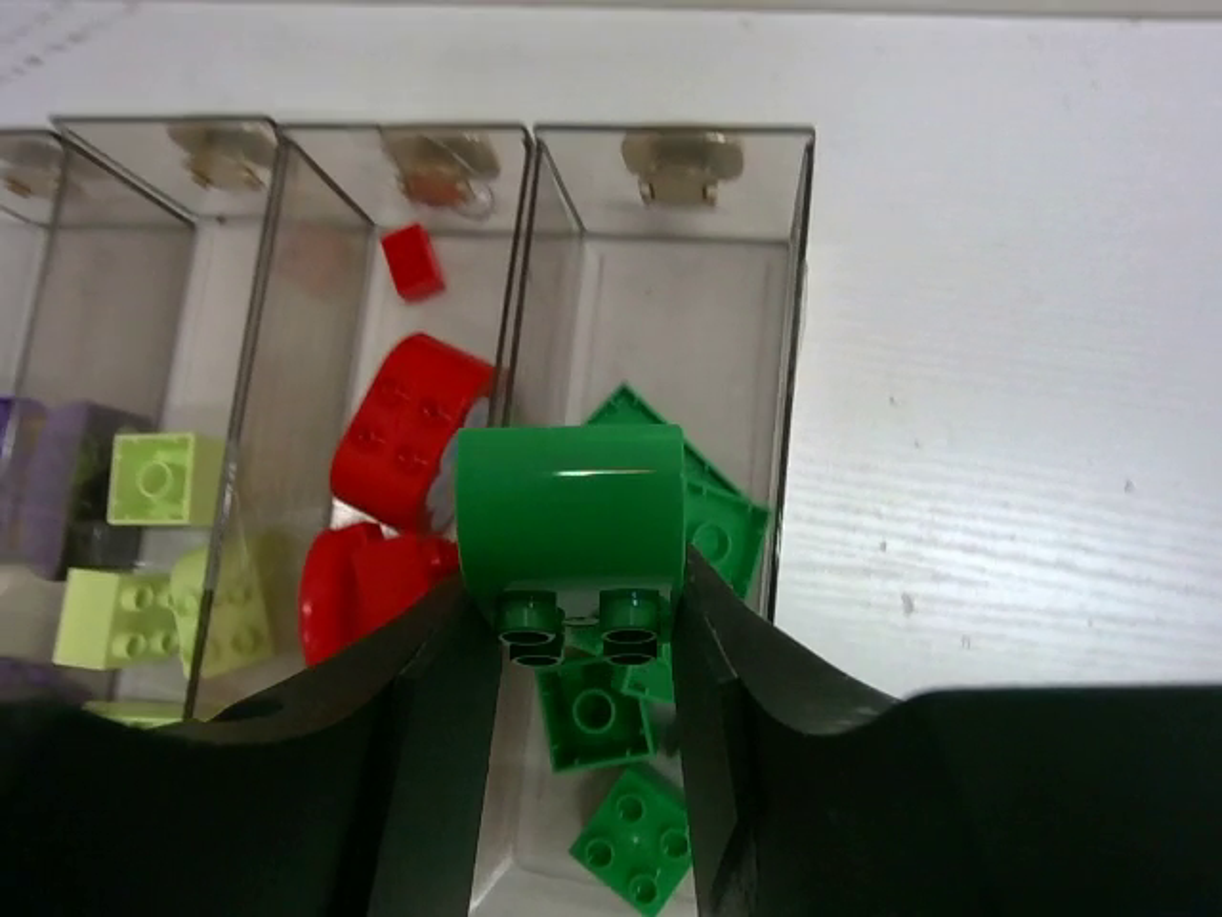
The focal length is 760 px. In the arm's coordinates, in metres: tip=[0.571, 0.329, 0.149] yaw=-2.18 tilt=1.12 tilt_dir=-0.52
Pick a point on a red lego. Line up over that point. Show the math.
Red lego: pixel (430, 390)
Where the gripper would land: (588, 561)
Offset right in the picture ≈ -0.063 m
Offset up in the picture ≈ 0.060 m
Picture right, in the arm's axes = (cos(yaw), sin(yaw)) = (cos(-2.18), sin(-2.18)) = (-0.572, -0.820)
Picture up, in the arm's axes = (-sin(yaw), cos(yaw)) = (0.820, -0.572)
Move = offset right × picture right + offset up × picture up = -0.063 × (-0.572, -0.820) + 0.060 × (0.820, -0.572) = (0.085, 0.017) m
Target = tip + move = (0.571, 0.329) + (0.085, 0.017) = (0.656, 0.346) m
Distance to move = √(0.085² + 0.017²) = 0.087 m
Lined up before the move (within 0.02 m)? 0.087 ≥ 0.02, so no
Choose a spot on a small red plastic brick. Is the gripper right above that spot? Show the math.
Small red plastic brick: pixel (409, 253)
Where the gripper would land: (588, 561)
Offset right in the picture ≈ -0.083 m
Offset up in the picture ≈ 0.121 m
Picture right, in the arm's axes = (cos(yaw), sin(yaw)) = (cos(-2.18), sin(-2.18)) = (-0.572, -0.820)
Picture up, in the arm's axes = (-sin(yaw), cos(yaw)) = (0.820, -0.572)
Move = offset right × picture right + offset up × picture up = -0.083 × (-0.572, -0.820) + 0.121 × (0.820, -0.572) = (0.147, -0.001) m
Target = tip + move = (0.571, 0.329) + (0.147, -0.001) = (0.718, 0.328) m
Distance to move = √(0.147² + (-0.001)²) = 0.147 m
Lined up (within 0.02 m)? 0.147 ≥ 0.02, so no
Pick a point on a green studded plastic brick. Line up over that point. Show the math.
Green studded plastic brick: pixel (163, 472)
Where the gripper would land: (588, 561)
Offset right in the picture ≈ -0.168 m
Offset up in the picture ≈ 0.043 m
Picture right, in the arm's axes = (cos(yaw), sin(yaw)) = (cos(-2.18), sin(-2.18)) = (-0.572, -0.820)
Picture up, in the arm's axes = (-sin(yaw), cos(yaw)) = (0.820, -0.572)
Move = offset right × picture right + offset up × picture up = -0.168 × (-0.572, -0.820) + 0.043 × (0.820, -0.572) = (0.131, 0.113) m
Target = tip + move = (0.571, 0.329) + (0.131, 0.113) = (0.702, 0.442) m
Distance to move = √(0.131² + 0.113²) = 0.173 m
Lined up before the move (within 0.02 m)? 0.173 ≥ 0.02, so no
